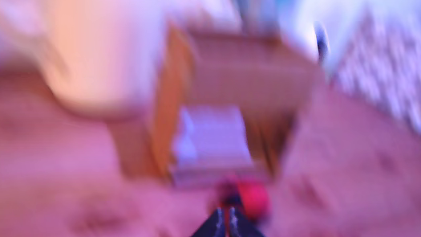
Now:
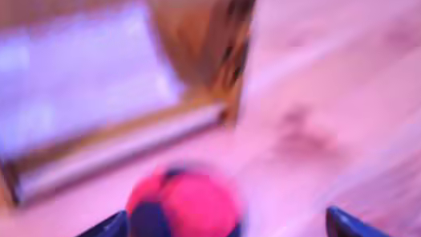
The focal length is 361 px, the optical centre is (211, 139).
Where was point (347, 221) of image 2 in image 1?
on the gripper
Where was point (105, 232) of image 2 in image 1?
on the gripper
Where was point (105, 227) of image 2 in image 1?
on the gripper
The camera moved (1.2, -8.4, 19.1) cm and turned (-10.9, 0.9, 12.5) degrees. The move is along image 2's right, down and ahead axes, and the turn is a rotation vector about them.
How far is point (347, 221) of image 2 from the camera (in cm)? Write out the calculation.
Same point in image 1: it moves with the camera, so can't triangulate
Depth ≈ 11.4 cm
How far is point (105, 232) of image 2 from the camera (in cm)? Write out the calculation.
Same point in image 1: it moves with the camera, so can't triangulate
Depth ≈ 11.0 cm
